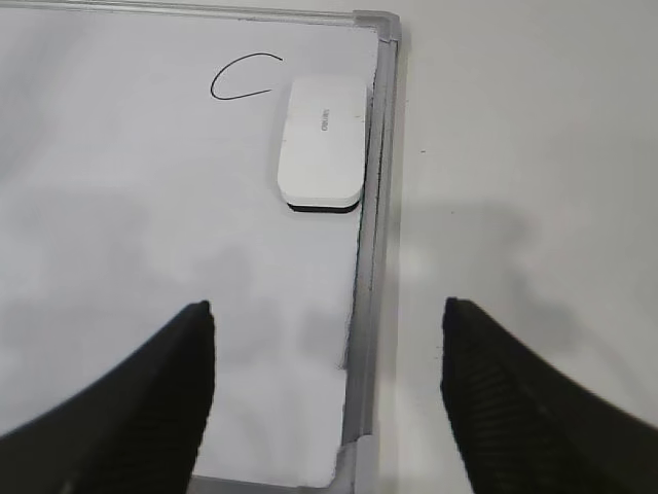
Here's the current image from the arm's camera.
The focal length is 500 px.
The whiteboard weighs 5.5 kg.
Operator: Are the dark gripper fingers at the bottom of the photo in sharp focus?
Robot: No, they look blurry.
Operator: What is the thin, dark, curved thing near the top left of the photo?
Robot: A curved pen line
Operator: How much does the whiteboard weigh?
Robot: The whiteboard weighs 5.5 kg.
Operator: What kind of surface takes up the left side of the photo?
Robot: A whiteboard with a grey frame
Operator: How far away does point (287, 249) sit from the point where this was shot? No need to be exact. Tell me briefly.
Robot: Point (287, 249) has a depth from the camera of 36 centimeters.
